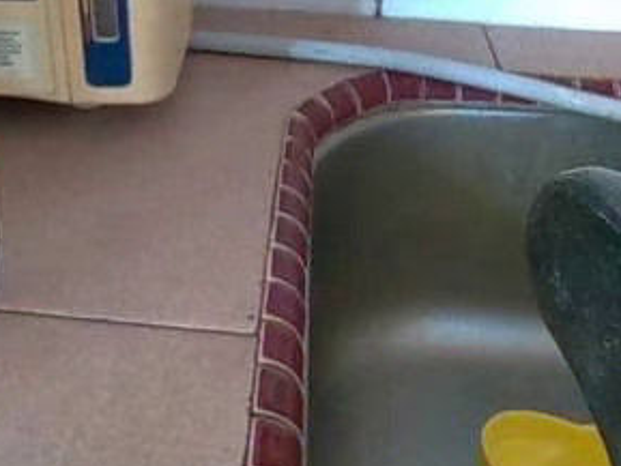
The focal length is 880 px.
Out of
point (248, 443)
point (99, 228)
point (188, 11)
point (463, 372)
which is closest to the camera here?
point (248, 443)

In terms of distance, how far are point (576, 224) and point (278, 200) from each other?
0.239 meters

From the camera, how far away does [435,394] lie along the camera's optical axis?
1.473 feet

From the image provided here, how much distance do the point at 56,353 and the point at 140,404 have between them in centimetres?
3.3

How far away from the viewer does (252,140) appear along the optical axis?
36.9 centimetres

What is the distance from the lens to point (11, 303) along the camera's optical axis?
0.900ft

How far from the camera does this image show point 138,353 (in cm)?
26.3

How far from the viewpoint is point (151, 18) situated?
1.065 feet

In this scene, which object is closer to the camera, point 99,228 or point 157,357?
point 157,357

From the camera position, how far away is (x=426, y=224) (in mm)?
444

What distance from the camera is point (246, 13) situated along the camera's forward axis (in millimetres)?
475

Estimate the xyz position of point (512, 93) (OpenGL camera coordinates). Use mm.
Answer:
(95, 67, -421)

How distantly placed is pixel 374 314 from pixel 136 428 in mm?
230

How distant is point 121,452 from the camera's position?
23.2 centimetres

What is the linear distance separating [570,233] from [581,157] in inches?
13.64

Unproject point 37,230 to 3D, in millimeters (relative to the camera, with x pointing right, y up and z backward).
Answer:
(-99, 0, -305)

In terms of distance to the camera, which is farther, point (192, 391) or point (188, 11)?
point (188, 11)

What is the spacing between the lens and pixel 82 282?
285 mm

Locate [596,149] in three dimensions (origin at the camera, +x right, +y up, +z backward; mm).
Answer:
(135, 40, -425)

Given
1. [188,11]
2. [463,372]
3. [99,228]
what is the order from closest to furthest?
[99,228] → [188,11] → [463,372]

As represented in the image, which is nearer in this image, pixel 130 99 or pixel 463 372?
pixel 130 99

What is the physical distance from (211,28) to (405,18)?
0.369 feet

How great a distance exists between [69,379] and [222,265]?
0.071 m
